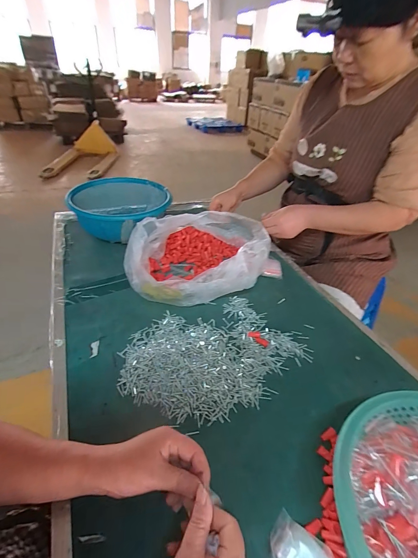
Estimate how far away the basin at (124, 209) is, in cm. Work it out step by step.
Edge pixels: (65, 202), (172, 202)
Physical span ≈ 33.0 cm
Apparent span = 172 - 65 = 107 px
Focal length ≈ 290 px
Depth = focal length · physical span / apparent span = 290 · 33.0 / 107 = 89.4 cm
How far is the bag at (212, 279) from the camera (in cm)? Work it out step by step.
Edge pixels: (123, 265), (270, 249)
Physical span ≈ 37.5 cm
Apparent span = √((270 - 123)² + (265 - 249)²) = 148 px
Depth = focal length · physical span / apparent span = 290 · 37.5 / 148 = 73.5 cm
